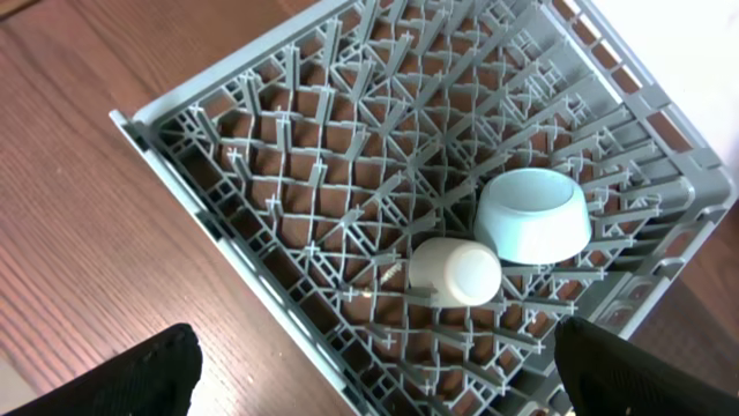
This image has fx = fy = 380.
State whether the bowl located at [532, 220] appears left or right of the gripper. Reply in plain English.

Going by the photo, right.

How far past the fingertips, in the pointing direction, is the bowl located at [532, 220]? Reply in plain English.

0.251m along the approach axis.

